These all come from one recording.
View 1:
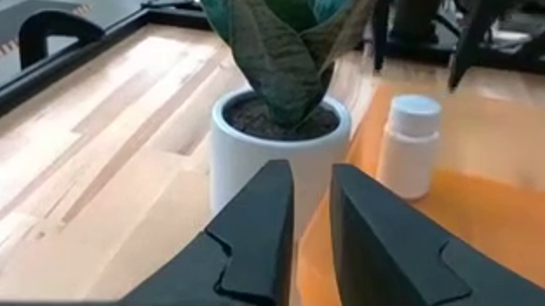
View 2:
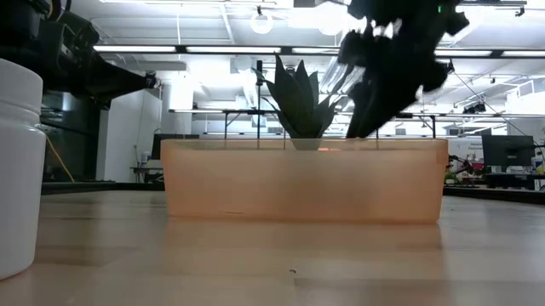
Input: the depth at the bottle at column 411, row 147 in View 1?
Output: 410 mm.
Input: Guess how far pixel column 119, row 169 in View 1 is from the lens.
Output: 431 mm.
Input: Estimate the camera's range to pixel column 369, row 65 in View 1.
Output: 661 mm.
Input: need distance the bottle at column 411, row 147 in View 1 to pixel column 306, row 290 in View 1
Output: 178 mm.
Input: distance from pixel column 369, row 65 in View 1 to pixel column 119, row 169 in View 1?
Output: 346 mm.
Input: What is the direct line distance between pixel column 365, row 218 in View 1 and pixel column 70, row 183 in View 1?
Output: 364 mm.
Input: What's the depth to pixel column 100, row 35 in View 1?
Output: 639 mm.
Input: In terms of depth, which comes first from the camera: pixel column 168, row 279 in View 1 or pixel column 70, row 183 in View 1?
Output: Pixel column 168, row 279 in View 1.
